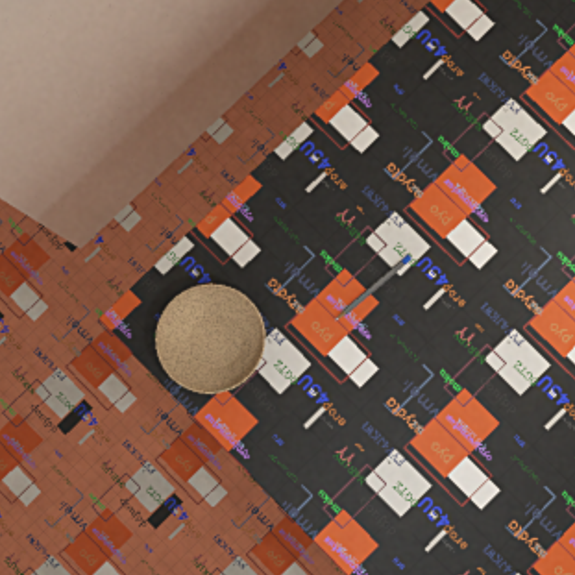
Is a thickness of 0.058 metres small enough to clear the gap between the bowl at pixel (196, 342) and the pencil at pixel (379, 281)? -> yes
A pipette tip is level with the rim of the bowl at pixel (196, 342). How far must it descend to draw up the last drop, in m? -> 0.032 metres
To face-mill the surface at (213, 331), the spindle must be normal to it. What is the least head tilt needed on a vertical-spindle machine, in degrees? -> 0°
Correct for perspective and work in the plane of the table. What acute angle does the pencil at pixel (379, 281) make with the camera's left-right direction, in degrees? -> 40°
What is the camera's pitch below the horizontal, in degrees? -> 80°
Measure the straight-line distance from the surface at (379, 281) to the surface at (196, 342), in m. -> 0.229 metres
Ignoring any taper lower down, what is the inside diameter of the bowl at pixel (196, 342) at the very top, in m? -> 0.123 metres
